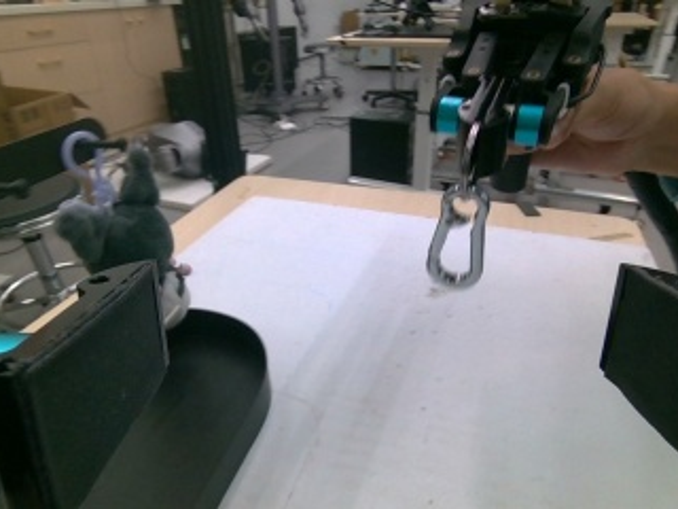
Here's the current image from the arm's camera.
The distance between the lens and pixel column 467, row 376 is 36 cm.
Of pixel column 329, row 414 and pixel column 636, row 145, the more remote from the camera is pixel column 329, row 414.
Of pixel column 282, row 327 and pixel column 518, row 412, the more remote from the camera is pixel column 282, row 327.
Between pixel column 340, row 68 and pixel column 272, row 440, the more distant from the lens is pixel column 340, row 68.
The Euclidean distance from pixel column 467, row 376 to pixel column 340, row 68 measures 498 cm.
